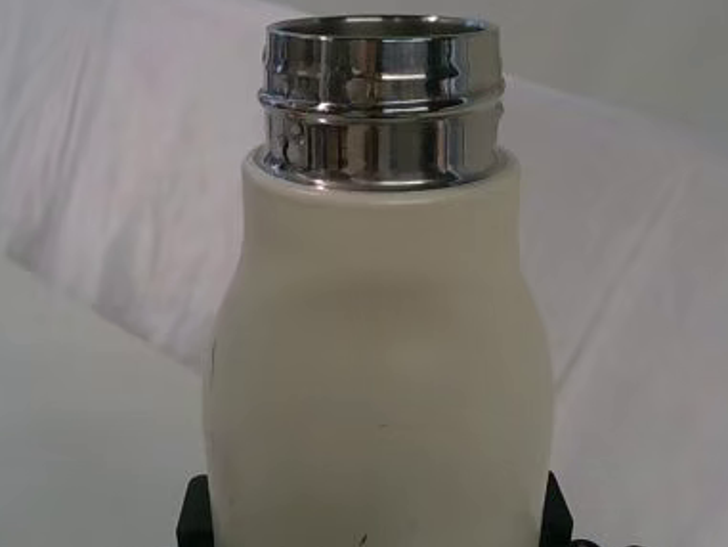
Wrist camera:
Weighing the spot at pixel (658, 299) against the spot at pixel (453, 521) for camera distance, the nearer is the spot at pixel (453, 521).
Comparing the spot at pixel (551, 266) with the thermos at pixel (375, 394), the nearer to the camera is the thermos at pixel (375, 394).
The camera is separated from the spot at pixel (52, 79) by 759 mm.
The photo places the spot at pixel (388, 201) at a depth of 116 mm.
